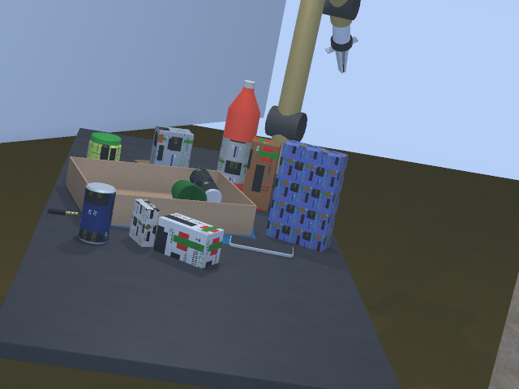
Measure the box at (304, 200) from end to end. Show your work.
Physical size ~ 24.2 cm
Edges: (295, 244), (316, 147)
Apparent size = sqrt((316 - 295)**2 + (244 - 147)**2) = 99 px
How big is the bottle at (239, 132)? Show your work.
Physical size ~ 27.0 cm
Edges: (230, 181), (249, 81)
Apparent size = sqrt((249 - 230)**2 + (181 - 81)**2) = 102 px
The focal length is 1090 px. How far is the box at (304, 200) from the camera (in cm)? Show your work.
Distance from the camera = focal length * physical size / apparent size = 1090 * 24.2 / 99 = 266.4 cm
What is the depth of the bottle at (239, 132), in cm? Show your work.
Distance from the camera = focal length * physical size / apparent size = 1090 * 27.0 / 102 = 288.5 cm
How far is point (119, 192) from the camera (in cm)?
277.3
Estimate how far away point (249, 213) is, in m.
2.62
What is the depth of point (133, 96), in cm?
664.0
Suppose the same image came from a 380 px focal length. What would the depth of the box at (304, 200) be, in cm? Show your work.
Distance from the camera = focal length * physical size / apparent size = 380 * 24.2 / 99 = 92.9 cm
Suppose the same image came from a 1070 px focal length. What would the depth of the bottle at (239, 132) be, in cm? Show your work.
Distance from the camera = focal length * physical size / apparent size = 1070 * 27.0 / 102 = 283.2 cm
